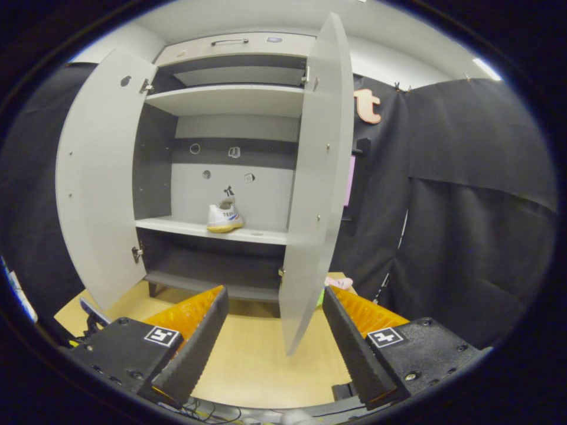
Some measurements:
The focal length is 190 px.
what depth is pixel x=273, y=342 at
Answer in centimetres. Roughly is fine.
43
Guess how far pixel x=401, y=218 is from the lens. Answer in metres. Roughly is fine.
0.99
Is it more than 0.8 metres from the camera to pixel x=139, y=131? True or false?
False.
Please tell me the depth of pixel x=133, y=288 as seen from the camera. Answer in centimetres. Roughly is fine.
51
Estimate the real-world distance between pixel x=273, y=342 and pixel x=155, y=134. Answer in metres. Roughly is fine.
0.84
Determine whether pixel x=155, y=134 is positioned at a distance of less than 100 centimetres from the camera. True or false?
True.
